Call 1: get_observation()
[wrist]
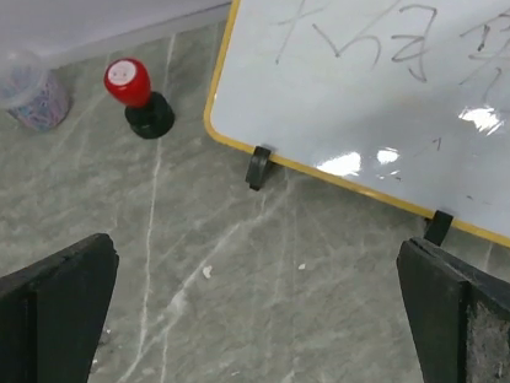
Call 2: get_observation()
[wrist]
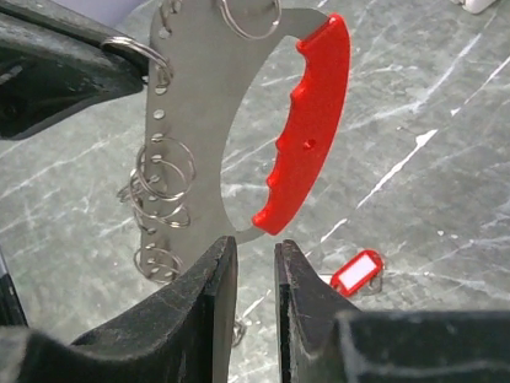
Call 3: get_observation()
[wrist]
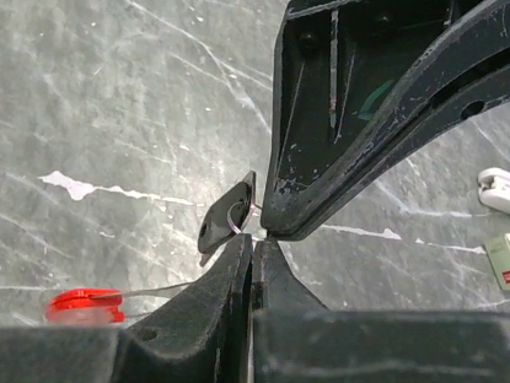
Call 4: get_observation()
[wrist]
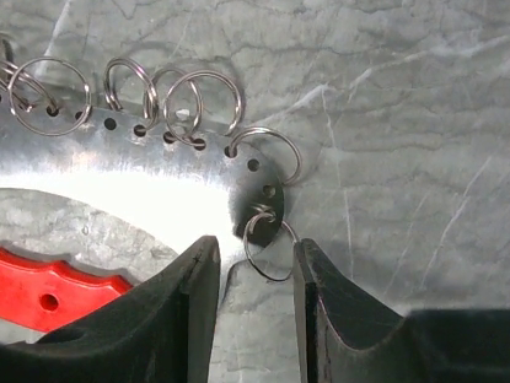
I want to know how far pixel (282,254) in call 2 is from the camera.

12.5 cm.

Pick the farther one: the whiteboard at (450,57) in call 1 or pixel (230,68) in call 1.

Pixel (230,68) in call 1.

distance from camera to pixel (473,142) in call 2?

40.4 cm.

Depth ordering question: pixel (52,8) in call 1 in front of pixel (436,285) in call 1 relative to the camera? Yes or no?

No.

